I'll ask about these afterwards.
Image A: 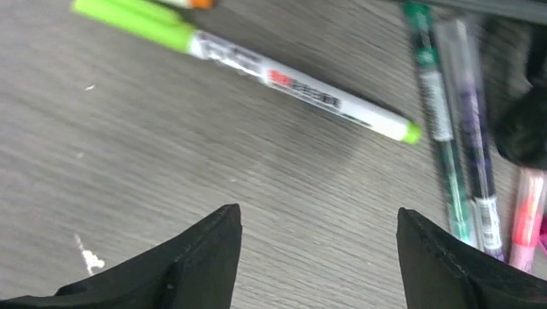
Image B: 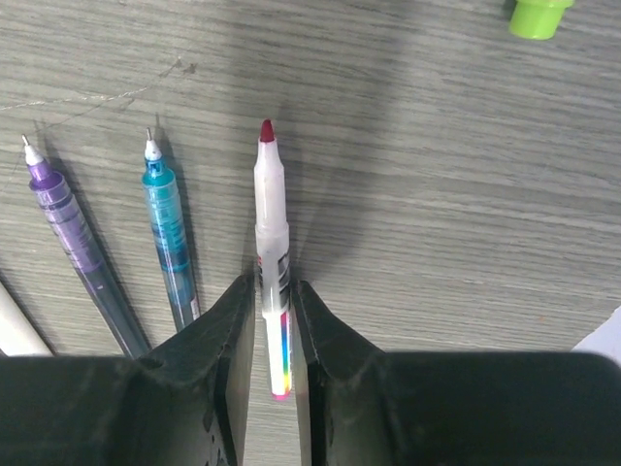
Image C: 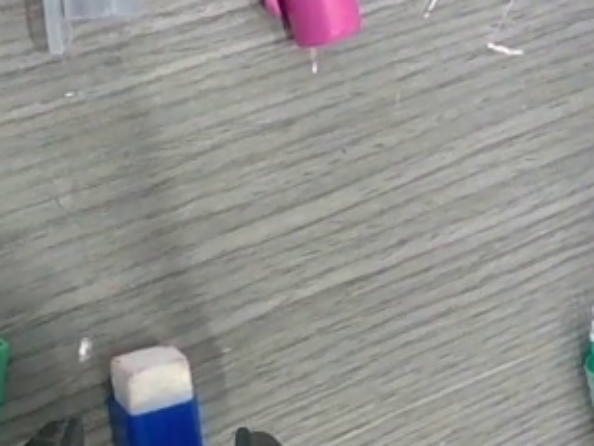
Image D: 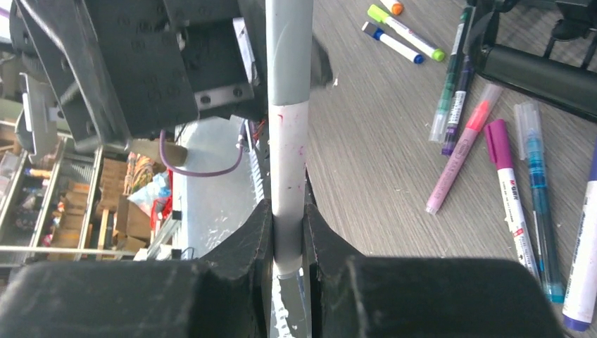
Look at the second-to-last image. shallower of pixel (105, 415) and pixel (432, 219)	pixel (105, 415)
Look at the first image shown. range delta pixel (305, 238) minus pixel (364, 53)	3.1 cm
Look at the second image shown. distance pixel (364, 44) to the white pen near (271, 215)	5.0 cm
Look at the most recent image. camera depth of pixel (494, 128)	23.9 cm
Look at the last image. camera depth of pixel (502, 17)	25.9 cm
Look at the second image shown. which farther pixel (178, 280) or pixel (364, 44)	pixel (178, 280)
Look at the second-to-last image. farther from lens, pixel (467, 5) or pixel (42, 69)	pixel (467, 5)
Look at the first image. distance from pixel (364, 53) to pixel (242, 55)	4.9 cm
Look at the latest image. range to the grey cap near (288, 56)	8.5 cm
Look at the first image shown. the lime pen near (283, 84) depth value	16.1 cm
